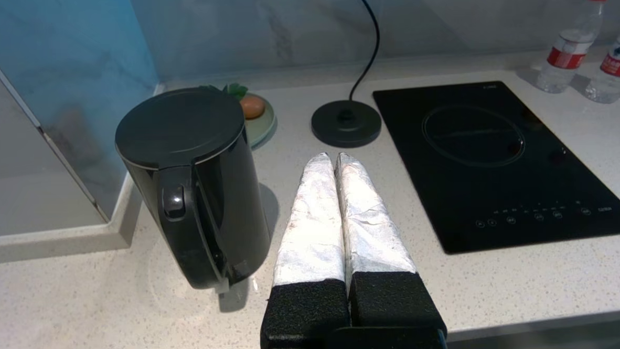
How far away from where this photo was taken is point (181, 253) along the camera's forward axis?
296 millimetres

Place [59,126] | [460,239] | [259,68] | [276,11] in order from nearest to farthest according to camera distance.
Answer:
[59,126] → [460,239] → [276,11] → [259,68]

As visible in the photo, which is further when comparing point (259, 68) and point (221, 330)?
point (259, 68)

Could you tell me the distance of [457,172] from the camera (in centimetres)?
59.3

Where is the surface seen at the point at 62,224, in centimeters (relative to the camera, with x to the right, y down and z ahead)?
(-35.4, 7.1, 47.3)

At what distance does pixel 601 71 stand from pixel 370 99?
48.3 centimetres

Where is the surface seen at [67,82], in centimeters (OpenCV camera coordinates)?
(-30.3, -11.6, 41.9)

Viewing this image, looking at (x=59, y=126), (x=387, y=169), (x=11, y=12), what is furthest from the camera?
(x=387, y=169)

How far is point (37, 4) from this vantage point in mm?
376

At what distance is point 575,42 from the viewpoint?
69.2 cm

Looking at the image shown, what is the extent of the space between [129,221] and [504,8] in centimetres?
86.4

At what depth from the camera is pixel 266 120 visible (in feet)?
2.252

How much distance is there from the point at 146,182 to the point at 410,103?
58.1 cm

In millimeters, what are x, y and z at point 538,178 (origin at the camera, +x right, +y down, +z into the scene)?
(391, 7, 581)

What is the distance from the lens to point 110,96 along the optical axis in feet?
1.763

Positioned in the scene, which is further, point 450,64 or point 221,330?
point 450,64

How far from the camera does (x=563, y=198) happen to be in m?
0.549

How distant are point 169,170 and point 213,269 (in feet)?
0.354

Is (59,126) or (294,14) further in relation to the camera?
(294,14)

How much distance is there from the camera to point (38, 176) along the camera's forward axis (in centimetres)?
40.1

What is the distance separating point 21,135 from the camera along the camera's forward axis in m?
0.357

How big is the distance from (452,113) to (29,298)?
787mm

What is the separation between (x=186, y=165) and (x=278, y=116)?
0.430 m
